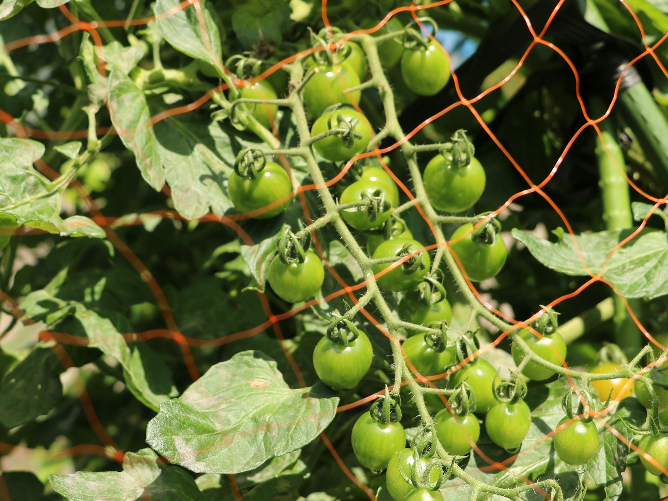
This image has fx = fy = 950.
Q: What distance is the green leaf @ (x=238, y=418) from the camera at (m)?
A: roughly 0.360 metres
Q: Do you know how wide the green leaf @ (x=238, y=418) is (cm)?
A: roughly 4.0 centimetres
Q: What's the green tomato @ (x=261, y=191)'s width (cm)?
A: roughly 2.5 centimetres
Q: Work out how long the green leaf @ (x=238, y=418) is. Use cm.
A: roughly 7.3 centimetres
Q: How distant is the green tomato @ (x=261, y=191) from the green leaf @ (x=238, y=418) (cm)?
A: roughly 8.9 centimetres
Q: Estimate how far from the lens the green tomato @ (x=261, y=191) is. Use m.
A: roughly 0.380 metres
